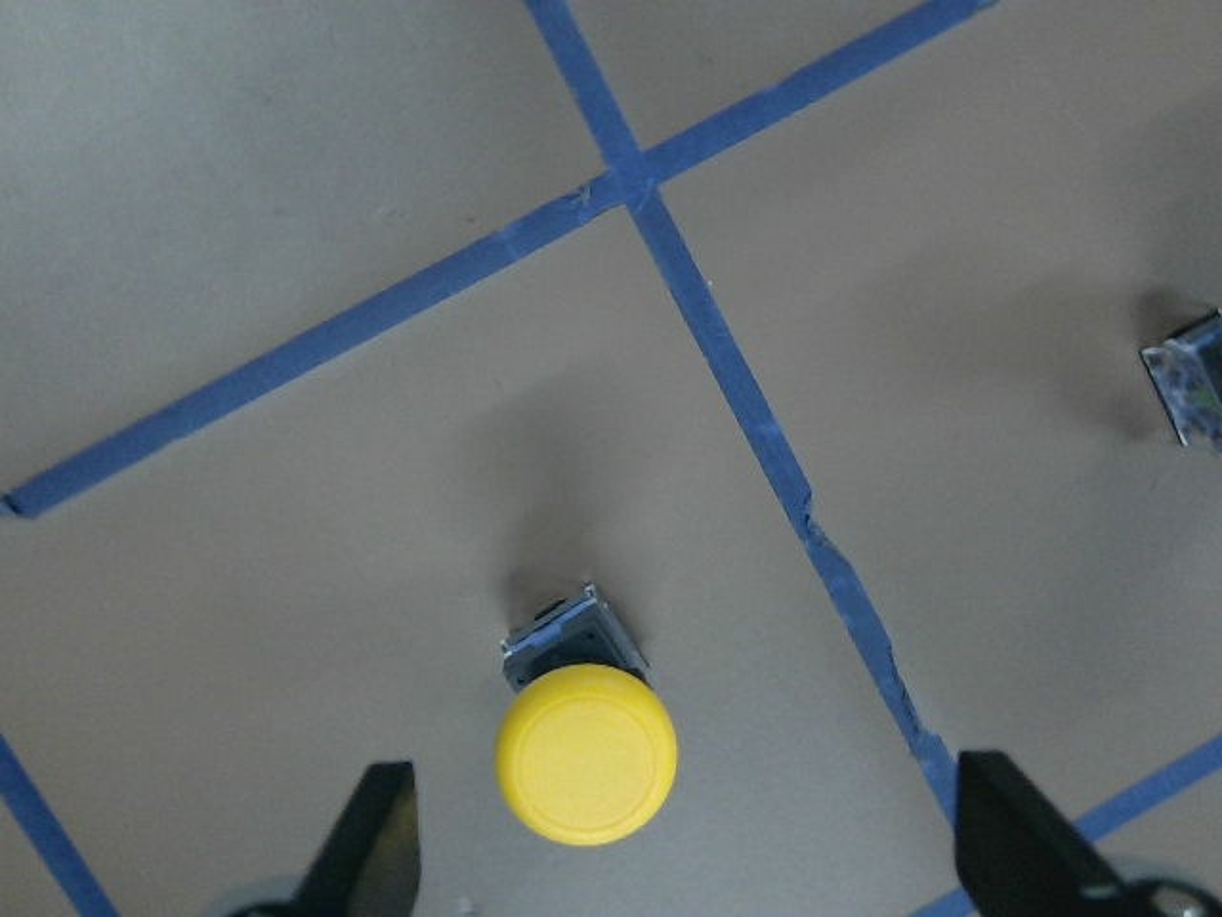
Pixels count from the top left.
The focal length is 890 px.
Width-wise, the yellow button comes in at 4 cm.
Seen from the camera, the yellow button lies at a depth of 18 cm.
